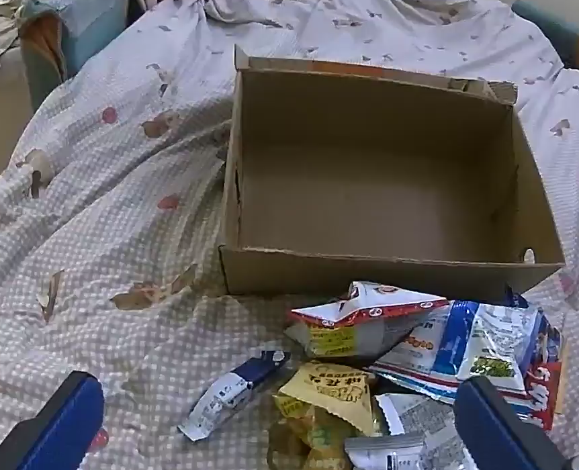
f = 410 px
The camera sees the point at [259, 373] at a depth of 27.2cm.
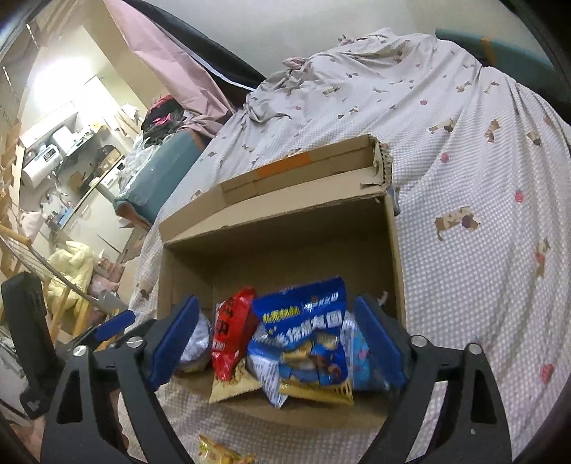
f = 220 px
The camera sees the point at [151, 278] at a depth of 45.6cm.
